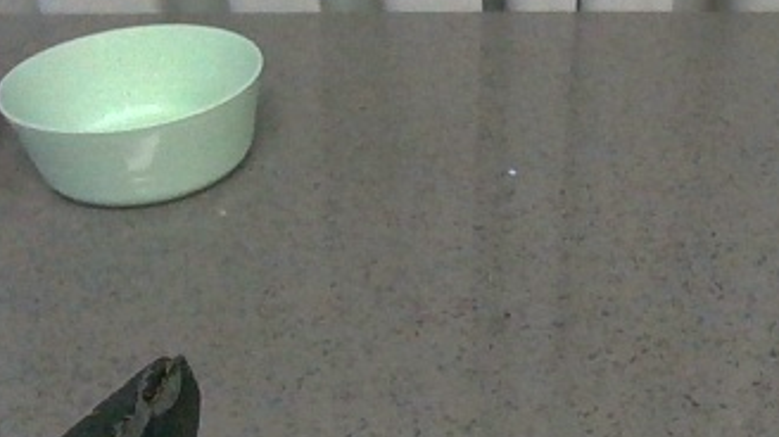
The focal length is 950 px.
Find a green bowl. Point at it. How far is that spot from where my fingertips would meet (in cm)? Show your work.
Where the fingertips would meet: pixel (549, 375), depth ~ 10.0 cm
Green bowl: pixel (127, 146), depth ~ 39.6 cm
Forward = object depth - fingertip depth = 39.6 - 10.0 = 29.6 cm
Right of the fingertips ~ -15.4 cm
Down from the fingertips ~ -3.0 cm
Distance = sqrt(forward**2 + right**2 + down**2) = sqrt(29.6**2 + (-15.4)**2 + (-3.0)**2) = 33.5 cm
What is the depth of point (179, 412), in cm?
9.6
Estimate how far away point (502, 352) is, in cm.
33.8
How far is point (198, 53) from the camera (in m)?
0.493
